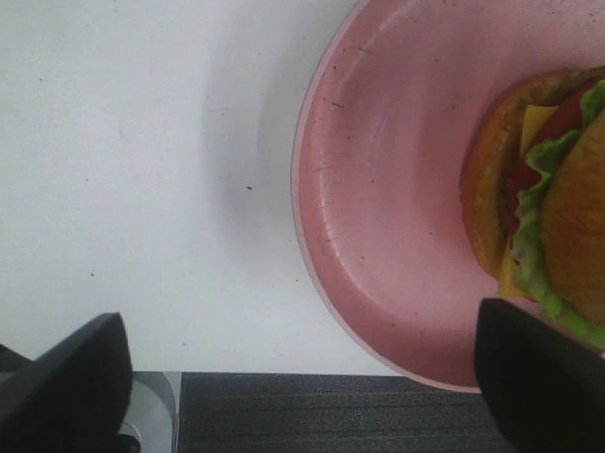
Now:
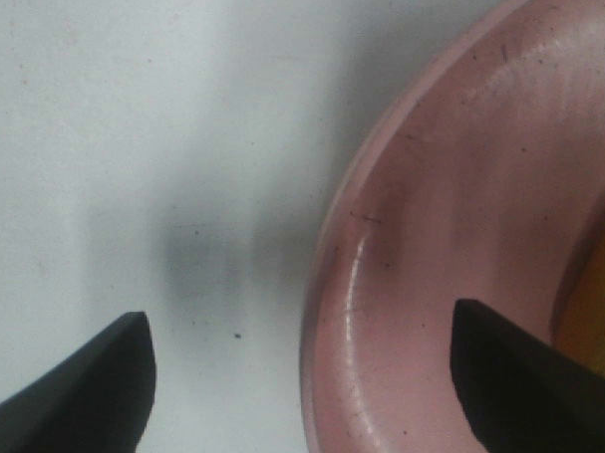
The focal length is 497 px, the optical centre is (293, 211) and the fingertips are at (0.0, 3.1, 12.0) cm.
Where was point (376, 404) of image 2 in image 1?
[342, 235]
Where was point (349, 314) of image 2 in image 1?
[322, 170]
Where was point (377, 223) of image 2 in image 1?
[339, 107]
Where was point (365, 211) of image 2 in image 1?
[331, 98]
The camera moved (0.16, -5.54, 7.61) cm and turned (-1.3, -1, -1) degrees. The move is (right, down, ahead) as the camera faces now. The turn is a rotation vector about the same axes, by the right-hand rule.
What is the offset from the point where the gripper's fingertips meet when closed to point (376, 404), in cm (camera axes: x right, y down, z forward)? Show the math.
Same point in image 1: (342, 235)
Lens distortion: small
Without the rotation = (342, 235) rotated by (1.3, 1, 1) degrees = (350, 225)
Shift in y = 225 - 404 = -179 px
Pixels from centre = 225 - 211 = 14 px
Depth = (focal length * move down - pixels from centre * move ahead) / shift = (497 * (-5.54) - 14 * 7.61) / (-179) = (-2753.38 - 106.54) / (-179) = -2859.92 / (-179) = 16.0 cm
Right of the camera = (x - centre x) * depth / focal length = (376 - 293) * 16.0 / 497 = 2.7 cm
Down from the camera = (y - centre y) * depth / focal length = (404 - 211) * 16.0 / 497 = 6.2 cm
From the fingertips = (right, down, depth) - fingertips = (2.7, 6.2, 16.0) - (0.0, 3.1, 12.0) = (2.7, 3.1, 4.0) cm
If I closed now, would that point be between the fingertips? no
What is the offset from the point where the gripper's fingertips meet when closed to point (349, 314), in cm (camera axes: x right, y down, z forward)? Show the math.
Same point in image 1: (322, 170)
Lens distortion: small
Without the rotation = (322, 170) rotated by (1.3, 1, 1) degrees = (332, 159)
Shift in y = 159 - 314 = -155 px
Pixels from centre = 159 - 211 = -52 px
Depth = (focal length * move down - pixels from centre * move ahead) / shift = (497 * (-5.54) - (-52) * 7.61) / (-155) = (-2753.38 - (-395.72)) / (-155) = -2357.66 / (-155) = 15.2 cm
Right of the camera = (x - centre x) * depth / focal length = (349 - 293) * 15.2 / 497 = 1.7 cm
Down from the camera = (y - centre y) * depth / focal length = (314 - 211) * 15.2 / 497 = 3.2 cm
From the fingertips = (right, down, depth) - fingertips = (1.7, 3.2, 15.2) - (0.0, 3.1, 12.0) = (1.7, 0.1, 3.2) cm
If I closed now, would that point be between the fingertips? no
